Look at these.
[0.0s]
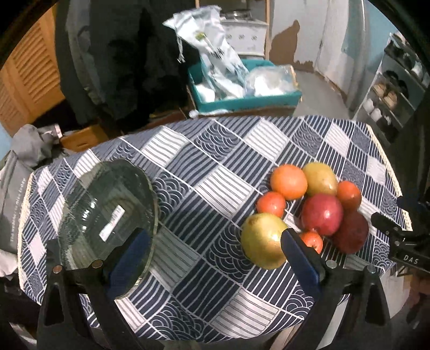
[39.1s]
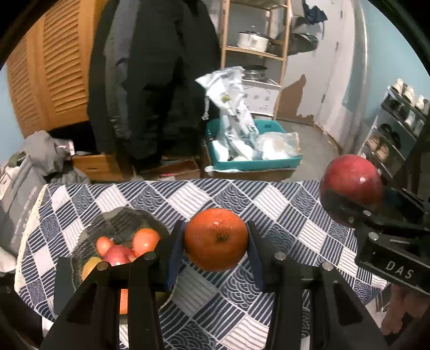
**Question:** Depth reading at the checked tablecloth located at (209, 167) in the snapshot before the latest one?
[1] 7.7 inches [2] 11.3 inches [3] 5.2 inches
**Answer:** [2]

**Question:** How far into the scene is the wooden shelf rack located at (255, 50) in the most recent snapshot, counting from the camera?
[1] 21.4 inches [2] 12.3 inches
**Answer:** [1]

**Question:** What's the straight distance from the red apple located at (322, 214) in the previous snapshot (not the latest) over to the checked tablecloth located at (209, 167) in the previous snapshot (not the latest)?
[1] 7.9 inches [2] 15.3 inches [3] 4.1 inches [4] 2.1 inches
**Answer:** [1]

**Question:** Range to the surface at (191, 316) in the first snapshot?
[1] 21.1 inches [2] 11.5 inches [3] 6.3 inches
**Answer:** [3]

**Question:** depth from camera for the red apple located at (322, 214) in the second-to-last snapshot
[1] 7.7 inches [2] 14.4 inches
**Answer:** [1]

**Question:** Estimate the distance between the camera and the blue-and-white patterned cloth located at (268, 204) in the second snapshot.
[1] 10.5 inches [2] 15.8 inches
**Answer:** [2]

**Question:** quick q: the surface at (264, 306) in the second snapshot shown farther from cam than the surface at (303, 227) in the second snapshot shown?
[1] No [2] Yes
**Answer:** [1]

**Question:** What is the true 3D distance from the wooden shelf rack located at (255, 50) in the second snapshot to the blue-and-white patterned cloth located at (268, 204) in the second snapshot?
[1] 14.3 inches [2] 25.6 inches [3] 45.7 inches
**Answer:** [2]

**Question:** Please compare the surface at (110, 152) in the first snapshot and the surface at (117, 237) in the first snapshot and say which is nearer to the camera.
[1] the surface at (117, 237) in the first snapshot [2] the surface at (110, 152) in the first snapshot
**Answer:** [1]

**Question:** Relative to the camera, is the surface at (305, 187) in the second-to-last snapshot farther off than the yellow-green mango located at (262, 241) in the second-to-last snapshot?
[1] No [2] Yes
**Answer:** [2]

